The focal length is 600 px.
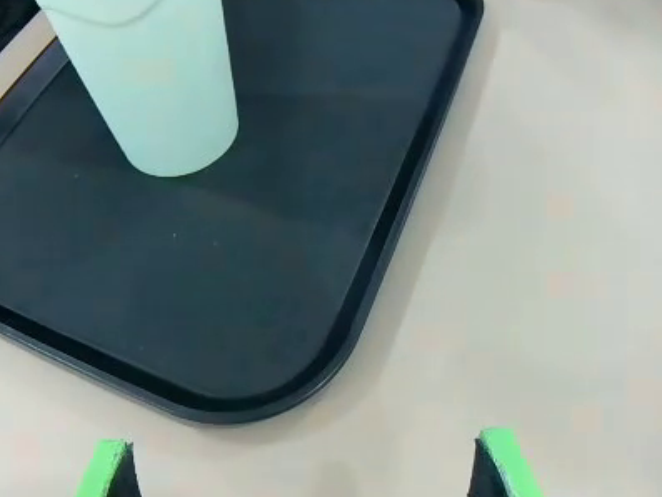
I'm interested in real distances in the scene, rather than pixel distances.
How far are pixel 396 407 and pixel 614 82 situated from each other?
0.249 metres

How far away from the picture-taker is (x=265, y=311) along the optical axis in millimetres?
268

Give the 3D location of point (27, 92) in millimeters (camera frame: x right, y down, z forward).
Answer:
(-197, -105, 353)

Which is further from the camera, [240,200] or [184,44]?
[240,200]

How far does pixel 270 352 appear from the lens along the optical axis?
0.844 feet

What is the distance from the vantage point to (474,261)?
11.02 inches

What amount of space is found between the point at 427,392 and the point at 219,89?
17.1 centimetres

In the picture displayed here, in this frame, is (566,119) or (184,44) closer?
(184,44)

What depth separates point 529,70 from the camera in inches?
13.72

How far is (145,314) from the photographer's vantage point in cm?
27.0

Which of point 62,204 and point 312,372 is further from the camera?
point 62,204

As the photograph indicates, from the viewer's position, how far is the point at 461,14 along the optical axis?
14.73 inches

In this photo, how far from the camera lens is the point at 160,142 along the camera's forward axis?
0.946ft

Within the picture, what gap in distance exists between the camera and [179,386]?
0.250 metres

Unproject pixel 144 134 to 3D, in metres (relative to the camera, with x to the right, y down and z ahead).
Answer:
(-0.091, -0.057, 0.284)

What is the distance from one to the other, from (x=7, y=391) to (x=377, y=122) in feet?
0.775

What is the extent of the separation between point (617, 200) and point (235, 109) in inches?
8.29
